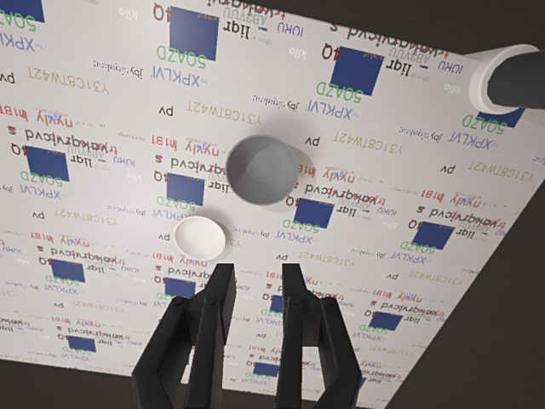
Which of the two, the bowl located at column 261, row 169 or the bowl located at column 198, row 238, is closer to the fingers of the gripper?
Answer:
The bowl located at column 261, row 169
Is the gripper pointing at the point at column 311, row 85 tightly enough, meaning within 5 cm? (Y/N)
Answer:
N
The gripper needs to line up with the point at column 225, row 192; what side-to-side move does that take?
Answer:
Left: 8.3 cm
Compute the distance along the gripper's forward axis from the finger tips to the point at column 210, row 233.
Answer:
Roughly 30.8 cm
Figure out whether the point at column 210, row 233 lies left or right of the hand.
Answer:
Left
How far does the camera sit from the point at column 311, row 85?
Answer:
Roughly 37.7 cm
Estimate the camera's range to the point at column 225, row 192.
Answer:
Roughly 45.3 cm
